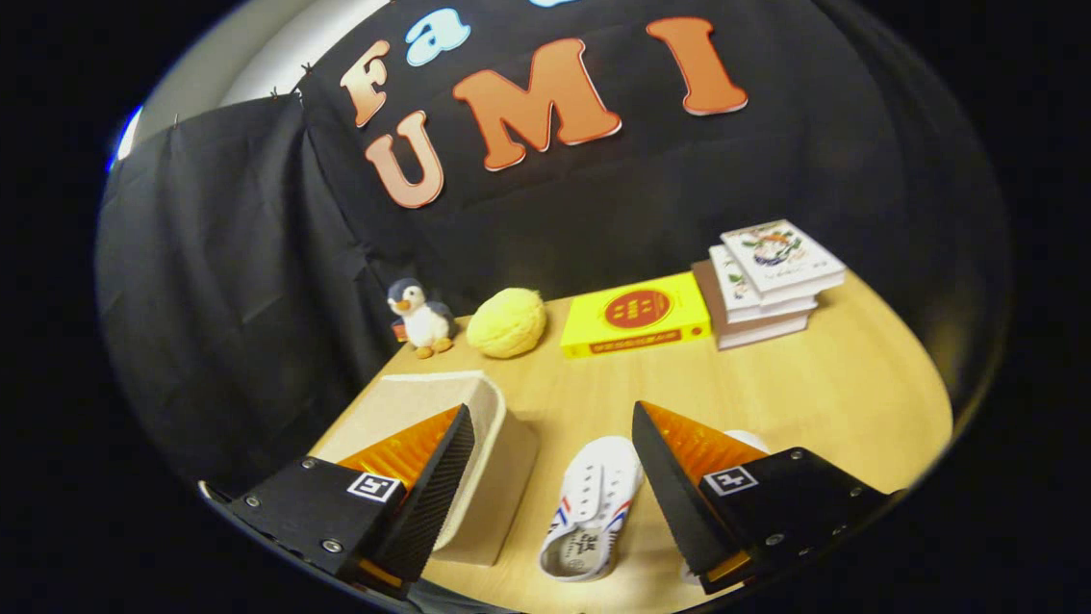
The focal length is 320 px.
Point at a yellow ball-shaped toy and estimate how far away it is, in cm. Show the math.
Location: (507, 323)
Edges: (469, 322), (545, 322)
Size in the image = 545 - 469 = 76 px
Real size: about 15.3 cm
Depth = focal length * real size / size in the image = 320 * 15.3 / 76 = 64.4 cm
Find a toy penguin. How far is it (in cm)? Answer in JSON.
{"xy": [426, 314], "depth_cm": 73.3}
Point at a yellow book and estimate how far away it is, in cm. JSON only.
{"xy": [644, 314], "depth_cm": 52.3}
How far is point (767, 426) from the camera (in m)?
0.263
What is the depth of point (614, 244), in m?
0.790
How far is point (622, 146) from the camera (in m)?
0.663
